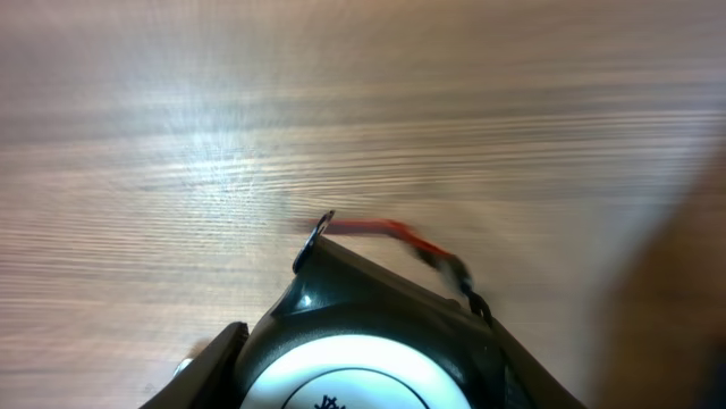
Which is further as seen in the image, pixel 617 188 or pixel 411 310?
pixel 617 188

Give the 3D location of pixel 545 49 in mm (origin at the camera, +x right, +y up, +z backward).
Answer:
(90, 77, -181)

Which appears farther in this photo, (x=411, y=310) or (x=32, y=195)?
(x=32, y=195)

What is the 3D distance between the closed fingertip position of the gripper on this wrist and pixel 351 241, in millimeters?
98

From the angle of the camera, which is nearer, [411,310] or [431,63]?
[411,310]

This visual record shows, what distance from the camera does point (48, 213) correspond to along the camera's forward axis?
0.194 metres

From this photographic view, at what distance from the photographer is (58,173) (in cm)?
19.2

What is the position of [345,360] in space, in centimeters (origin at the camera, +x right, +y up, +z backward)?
(-0.3, -2.7, -6.4)

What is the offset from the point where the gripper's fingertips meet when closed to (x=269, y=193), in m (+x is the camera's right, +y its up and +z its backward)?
(-0.048, 0.040, -0.096)

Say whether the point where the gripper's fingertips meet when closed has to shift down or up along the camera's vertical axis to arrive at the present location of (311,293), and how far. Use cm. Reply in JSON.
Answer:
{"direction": "up", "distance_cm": 1.7}

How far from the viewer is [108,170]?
19.2 cm

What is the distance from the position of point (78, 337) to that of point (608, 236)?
290 millimetres

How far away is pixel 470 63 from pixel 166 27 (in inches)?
6.06

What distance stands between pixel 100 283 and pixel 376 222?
0.502ft

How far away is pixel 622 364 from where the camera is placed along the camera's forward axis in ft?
0.641

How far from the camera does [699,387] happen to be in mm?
196

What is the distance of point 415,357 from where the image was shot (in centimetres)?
6.4

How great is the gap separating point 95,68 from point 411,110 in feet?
0.534

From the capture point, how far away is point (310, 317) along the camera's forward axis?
6.7cm

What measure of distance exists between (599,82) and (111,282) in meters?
0.274

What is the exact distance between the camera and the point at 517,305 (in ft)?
0.635

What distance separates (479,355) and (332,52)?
0.159 metres

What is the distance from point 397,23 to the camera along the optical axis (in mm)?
181

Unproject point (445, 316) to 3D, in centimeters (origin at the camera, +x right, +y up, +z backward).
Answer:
(1.6, -2.2, -7.3)

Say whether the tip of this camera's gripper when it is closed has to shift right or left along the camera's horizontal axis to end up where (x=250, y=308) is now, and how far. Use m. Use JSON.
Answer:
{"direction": "left", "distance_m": 0.060}
